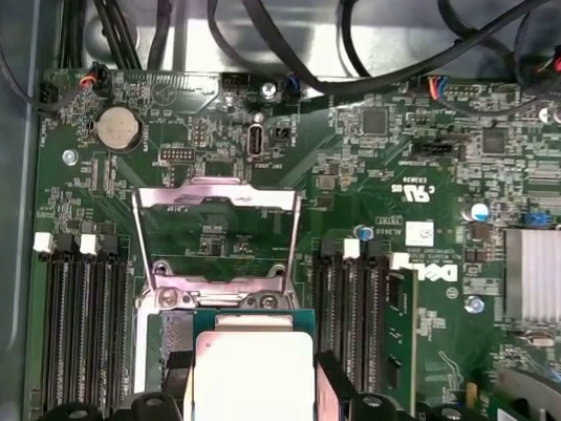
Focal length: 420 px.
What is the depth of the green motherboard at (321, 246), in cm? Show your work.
True span: about 22.0 cm
Opposite edges: (38, 246), (527, 246)
Span in pixels = 527 - 38 = 489 px
Depth = focal length * true span / span in pixels = 420 * 22.0 / 489 = 18.9 cm
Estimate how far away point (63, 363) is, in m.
0.193
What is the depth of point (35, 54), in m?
0.197
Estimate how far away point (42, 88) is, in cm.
19.5
